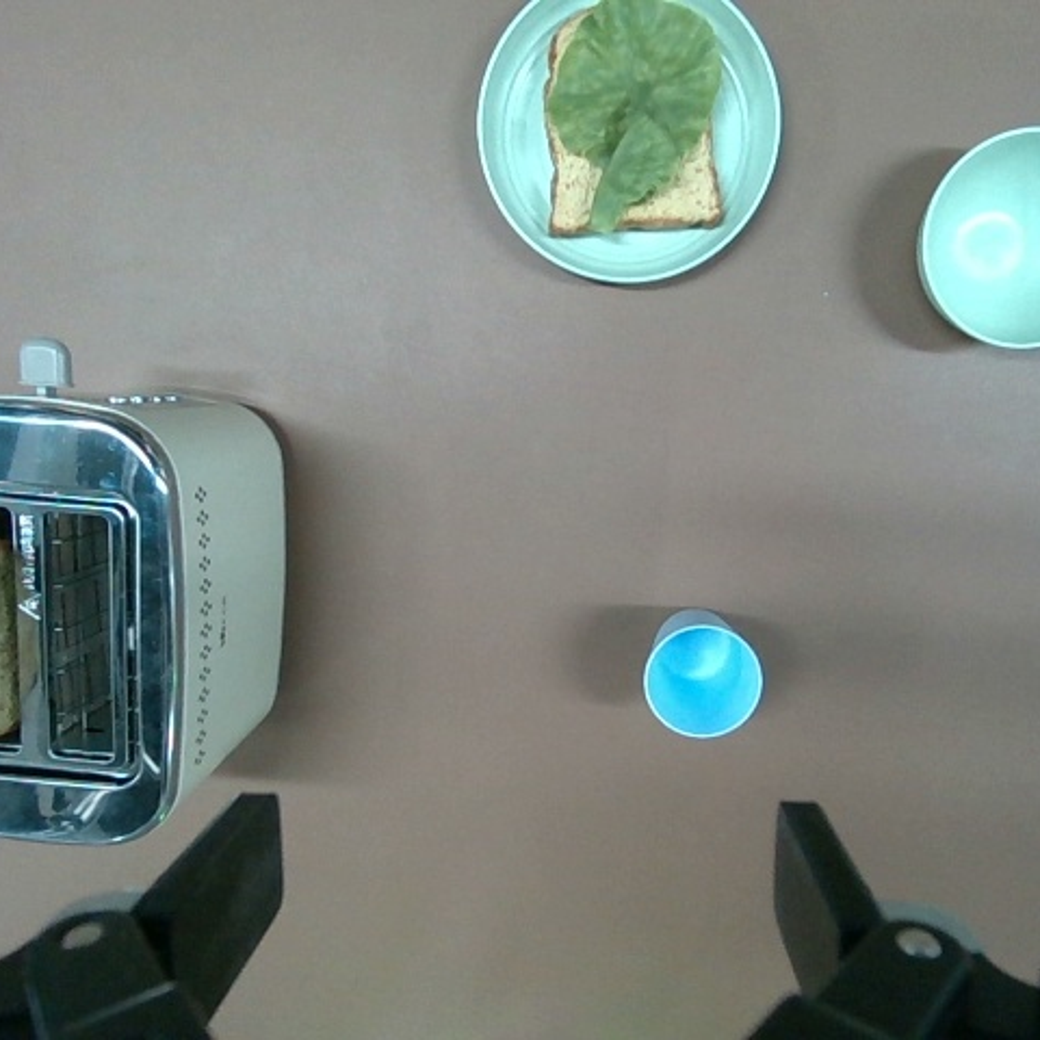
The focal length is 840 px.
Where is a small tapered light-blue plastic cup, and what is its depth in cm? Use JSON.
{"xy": [703, 677], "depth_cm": 60.8}
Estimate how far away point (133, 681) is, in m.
0.46
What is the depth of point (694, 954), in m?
0.68
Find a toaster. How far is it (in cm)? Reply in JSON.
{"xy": [135, 503], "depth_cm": 43.8}
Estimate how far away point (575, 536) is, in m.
0.62
